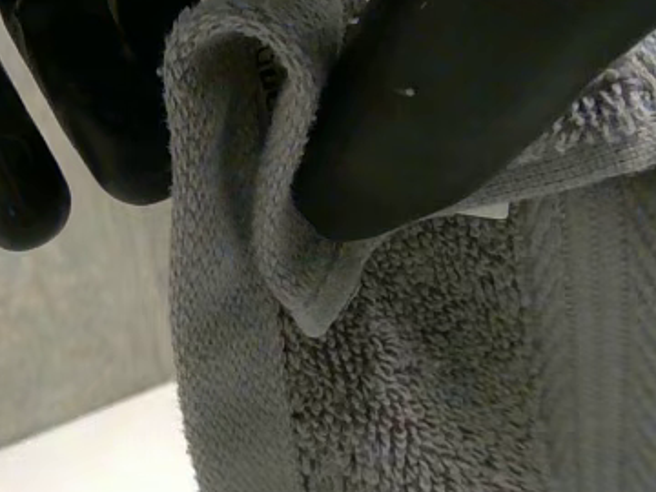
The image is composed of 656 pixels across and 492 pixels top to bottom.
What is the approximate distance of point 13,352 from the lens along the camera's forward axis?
677mm

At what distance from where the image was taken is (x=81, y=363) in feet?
2.36

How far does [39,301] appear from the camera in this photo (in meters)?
0.69

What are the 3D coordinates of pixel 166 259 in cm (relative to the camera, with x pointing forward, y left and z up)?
(76.7, 17.6, -1.5)

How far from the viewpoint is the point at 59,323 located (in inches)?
27.65

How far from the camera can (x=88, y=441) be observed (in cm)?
66.4

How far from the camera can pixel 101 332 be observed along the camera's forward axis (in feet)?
2.39

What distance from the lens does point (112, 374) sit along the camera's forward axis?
0.74 meters

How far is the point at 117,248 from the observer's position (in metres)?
0.73

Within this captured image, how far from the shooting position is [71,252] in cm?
70.2
